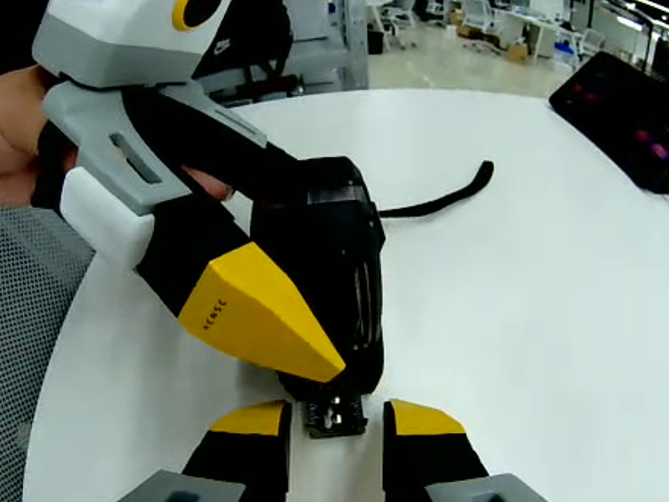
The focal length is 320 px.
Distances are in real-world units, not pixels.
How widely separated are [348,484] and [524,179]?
0.882ft

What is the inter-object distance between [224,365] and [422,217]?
0.161m

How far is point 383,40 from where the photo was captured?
10.566 feet

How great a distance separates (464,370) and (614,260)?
161 mm

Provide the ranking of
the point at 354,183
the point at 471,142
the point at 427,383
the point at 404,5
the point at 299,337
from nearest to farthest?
the point at 299,337 < the point at 354,183 < the point at 427,383 < the point at 471,142 < the point at 404,5

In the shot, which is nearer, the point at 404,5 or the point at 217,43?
the point at 217,43

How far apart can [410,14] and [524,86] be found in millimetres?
2501

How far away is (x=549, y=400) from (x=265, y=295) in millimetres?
150

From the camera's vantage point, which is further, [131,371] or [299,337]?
[131,371]

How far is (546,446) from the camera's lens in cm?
11.0

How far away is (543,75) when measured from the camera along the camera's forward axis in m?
2.632

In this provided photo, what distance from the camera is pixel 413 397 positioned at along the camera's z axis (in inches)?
5.49

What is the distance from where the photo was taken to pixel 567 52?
2877mm

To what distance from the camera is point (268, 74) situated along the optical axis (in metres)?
0.870

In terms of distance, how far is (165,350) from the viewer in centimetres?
16.4

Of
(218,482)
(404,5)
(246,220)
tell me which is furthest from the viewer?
(404,5)

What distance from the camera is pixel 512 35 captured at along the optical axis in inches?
118.36

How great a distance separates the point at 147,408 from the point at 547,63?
4756 millimetres

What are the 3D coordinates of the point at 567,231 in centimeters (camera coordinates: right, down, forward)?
(18.0, -1.4, 20.2)

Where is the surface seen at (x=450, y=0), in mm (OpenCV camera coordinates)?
(1721, -3725, 3518)

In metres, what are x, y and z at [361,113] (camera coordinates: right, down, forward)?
(0.032, -0.159, 0.350)

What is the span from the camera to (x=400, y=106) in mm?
361

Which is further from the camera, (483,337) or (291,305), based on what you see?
(483,337)
